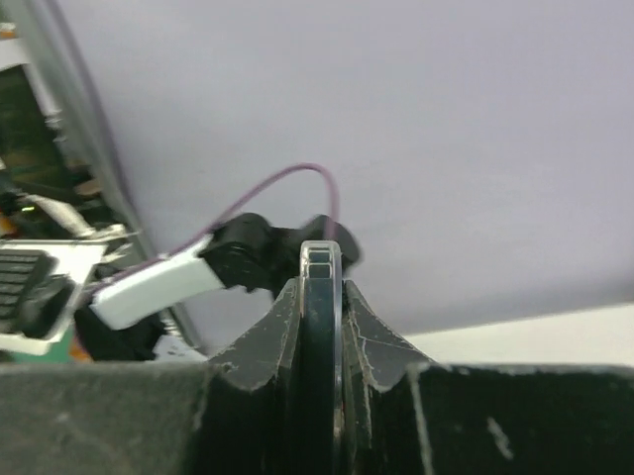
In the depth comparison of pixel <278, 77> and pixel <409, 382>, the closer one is pixel <409, 382>.
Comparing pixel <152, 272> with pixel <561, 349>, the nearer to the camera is pixel <152, 272>.
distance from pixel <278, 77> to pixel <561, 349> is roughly 71.4 cm
